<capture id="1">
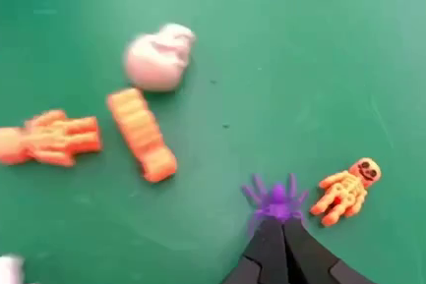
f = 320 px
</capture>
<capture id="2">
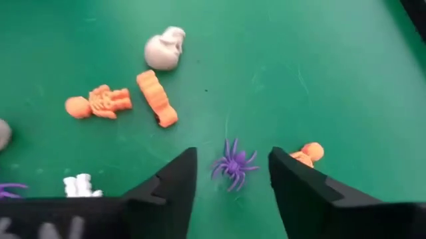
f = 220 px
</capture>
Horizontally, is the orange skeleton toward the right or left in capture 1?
Right.
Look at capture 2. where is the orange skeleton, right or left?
Left.
